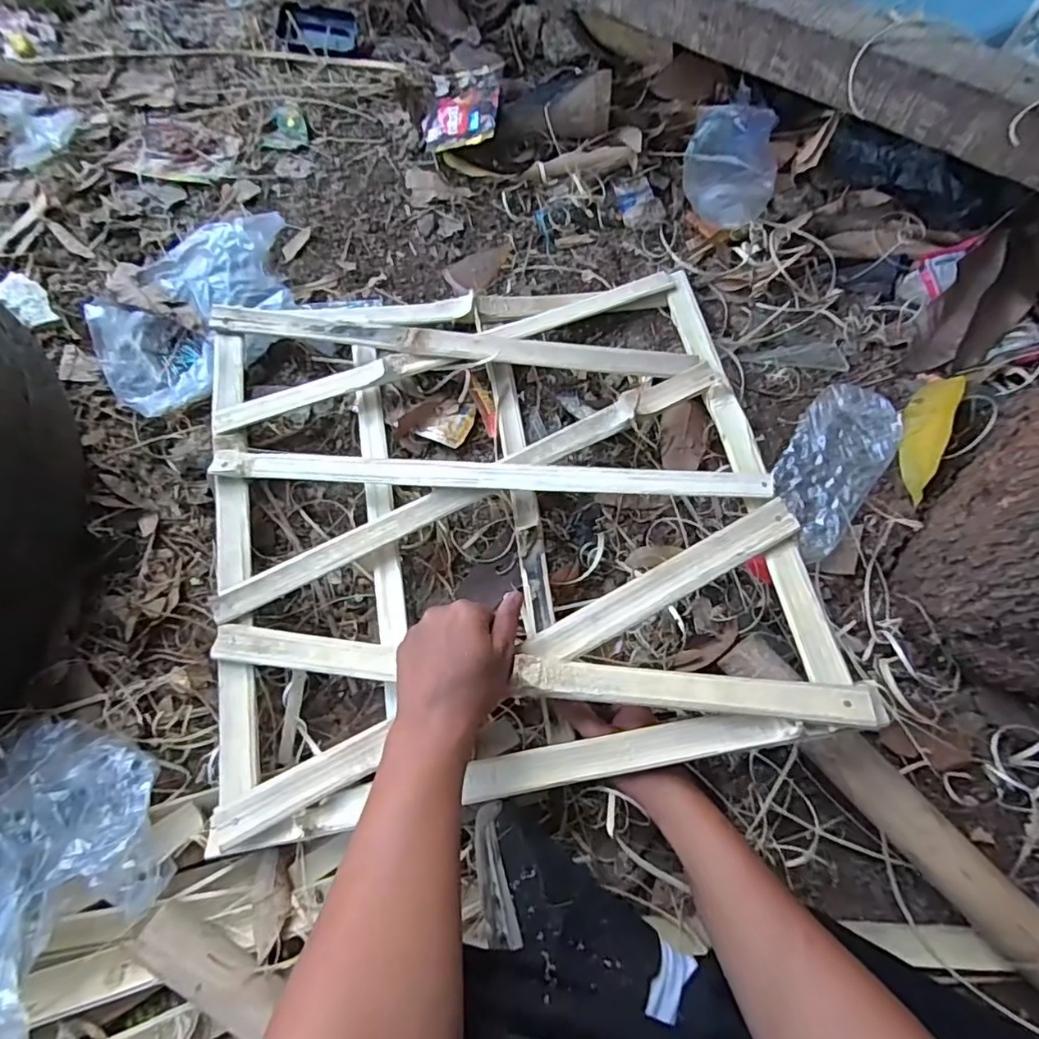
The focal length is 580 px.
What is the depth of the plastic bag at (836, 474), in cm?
56.2
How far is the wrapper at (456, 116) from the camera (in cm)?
73.3
